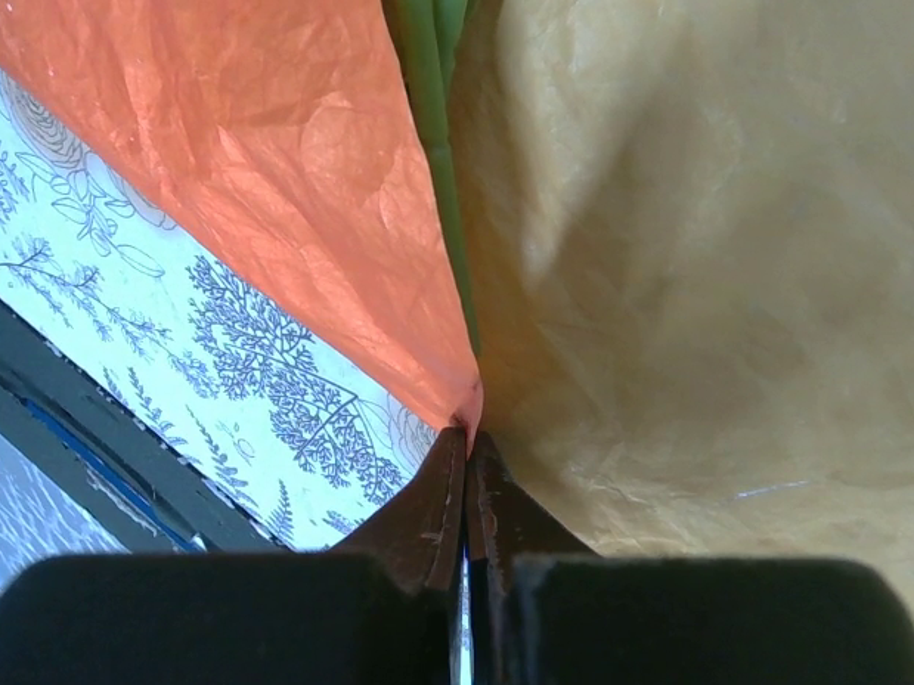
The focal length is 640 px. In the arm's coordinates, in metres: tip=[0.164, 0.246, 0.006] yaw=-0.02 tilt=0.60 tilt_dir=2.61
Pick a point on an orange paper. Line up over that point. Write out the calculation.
Orange paper: pixel (232, 99)
Going straight down, the gripper lands at: (473, 434)
Offset right in the picture ~ -0.049 m
Offset up in the picture ~ 0.071 m
Picture right, in the arm's axes = (cos(yaw), sin(yaw)) = (cos(-0.02), sin(-0.02)) = (1.000, -0.020)
Picture up, in the arm's axes = (-sin(yaw), cos(yaw)) = (0.020, 1.000)
Move = offset right * picture right + offset up * picture up = -0.049 * (1.000, -0.020) + 0.071 * (0.020, 1.000) = (-0.048, 0.072) m
New position = tip + move = (0.164, 0.246) + (-0.048, 0.072) = (0.116, 0.318) m
Distance to move = sqrt((-0.048)**2 + 0.072**2) = 0.087 m
Already lined up (within 0.02 m)? 0.087 >= 0.02, so no
